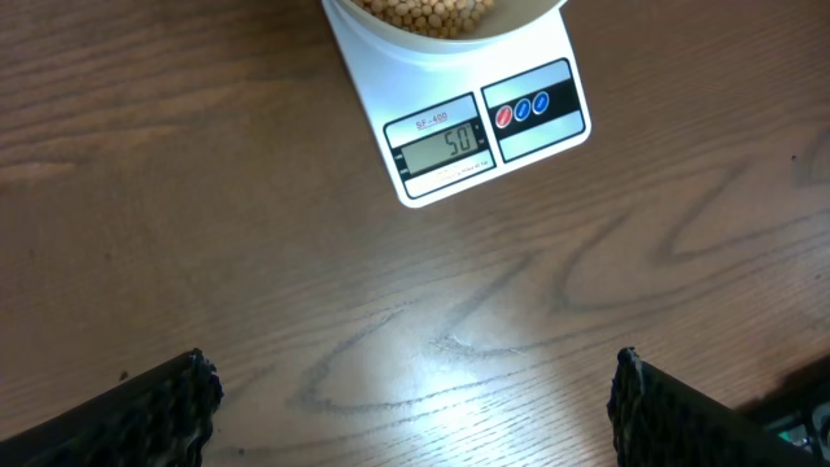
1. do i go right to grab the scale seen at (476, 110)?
yes
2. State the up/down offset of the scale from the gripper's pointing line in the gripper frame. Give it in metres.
up 0.020m
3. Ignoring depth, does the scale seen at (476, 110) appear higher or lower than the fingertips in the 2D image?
higher
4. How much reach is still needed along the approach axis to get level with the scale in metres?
0.228m
